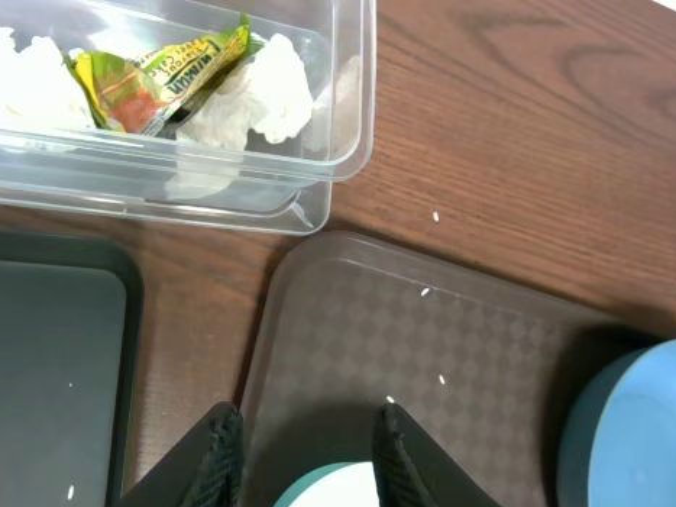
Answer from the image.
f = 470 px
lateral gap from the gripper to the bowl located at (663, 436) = 27.5 cm to the right
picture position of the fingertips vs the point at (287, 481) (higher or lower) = higher
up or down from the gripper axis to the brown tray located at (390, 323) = down
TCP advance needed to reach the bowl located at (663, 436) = 19.1 cm
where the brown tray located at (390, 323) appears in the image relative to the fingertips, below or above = above
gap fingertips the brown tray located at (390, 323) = 21.6 cm
